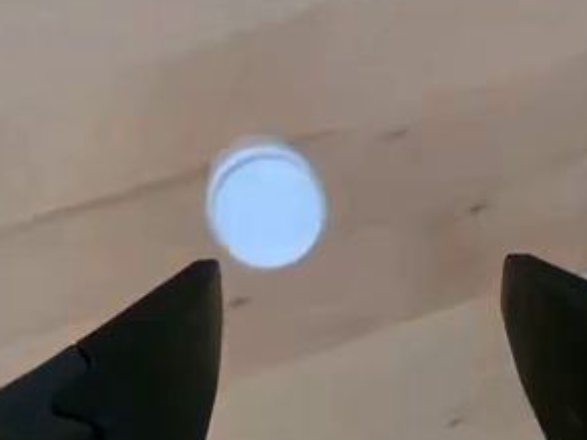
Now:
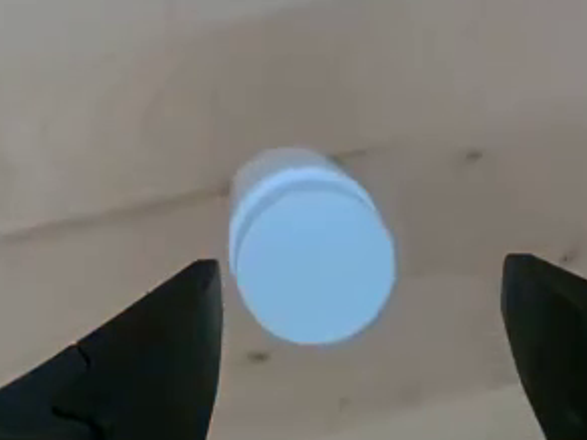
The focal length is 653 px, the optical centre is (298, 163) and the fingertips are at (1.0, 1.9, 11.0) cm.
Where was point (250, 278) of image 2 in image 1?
[223, 223]
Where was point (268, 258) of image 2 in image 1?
[234, 208]
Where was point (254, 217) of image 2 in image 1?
[221, 184]
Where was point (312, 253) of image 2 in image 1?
[264, 203]
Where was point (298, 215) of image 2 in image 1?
[251, 180]
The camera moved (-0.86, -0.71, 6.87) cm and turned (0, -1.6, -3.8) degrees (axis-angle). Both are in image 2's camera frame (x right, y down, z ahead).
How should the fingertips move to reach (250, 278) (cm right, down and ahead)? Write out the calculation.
In image 1: (223, 223)
Lens distortion: small
With the camera's turn undone = (223, 223) rotated by (0, 1.6, 3.8) degrees = (238, 218)
Disparity in y = 218 - 278 = -60 px
Pixels from centre = 218 - 163 = 55 px
Depth = (focal length * move down - pixels from centre * move ahead) / disparity = (653 * (-0.71) - 55 * 6.87) / (-60) = (-463.63 - 377.85) / (-60) = -841.48 / (-60) = 14.0 cm
Right of the camera = (x - centre x) * depth / focal length = (250 - 298) * 14.0 / 653 = -1.0 cm
Down from the camera = (y - centre y) * depth / focal length = (278 - 163) * 14.0 / 653 = 2.5 cm
From the fingertips = (right, down, depth) - fingertips = (-1.0, 2.5, 14.0) - (1.0, 1.9, 11.0) = (-2.0, 0.6, 3.0) cm
Is that point where the fingertips would close? no
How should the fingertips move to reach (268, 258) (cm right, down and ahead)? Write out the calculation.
In image 1: (234, 208)
Lens distortion: small
With the camera's turn undone = (234, 208) rotated by (0, 1.6, 3.8) degrees = (250, 204)
Disparity in y = 204 - 258 = -54 px
Pixels from centre = 204 - 163 = 41 px
Depth = (focal length * move down - pixels from centre * move ahead) / disparity = (653 * (-0.71) - 41 * 6.87) / (-54) = (-463.63 - 281.67) / (-54) = -745.3 / (-54) = 13.8 cm
Right of the camera = (x - centre x) * depth / focal length = (268 - 298) * 13.8 / 653 = -0.6 cm
Down from the camera = (y - centre y) * depth / focal length = (258 - 163) * 13.8 / 653 = 2.0 cm
From the fingertips = (right, down, depth) - fingertips = (-0.6, 2.0, 13.8) - (1.0, 1.9, 11.0) = (-1.6, 0.1, 2.8) cm
Is that point where the fingertips would close? no
